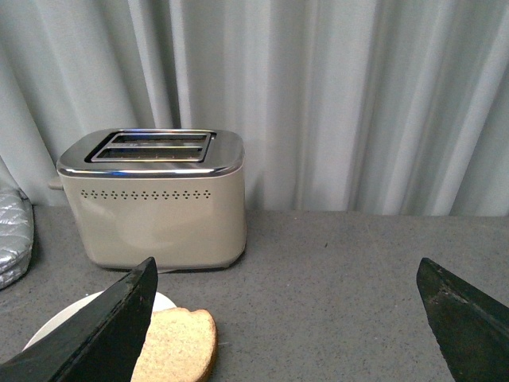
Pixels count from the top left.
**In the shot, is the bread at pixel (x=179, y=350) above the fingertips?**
No

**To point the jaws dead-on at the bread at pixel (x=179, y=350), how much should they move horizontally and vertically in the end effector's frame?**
Left by 9.1 cm, down by 24.9 cm

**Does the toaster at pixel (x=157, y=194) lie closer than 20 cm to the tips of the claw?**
No

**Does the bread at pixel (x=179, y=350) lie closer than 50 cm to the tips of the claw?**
Yes

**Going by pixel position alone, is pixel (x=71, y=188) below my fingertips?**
No

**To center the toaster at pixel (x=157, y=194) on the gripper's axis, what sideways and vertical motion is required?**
Left by 13.5 cm, down by 13.5 cm

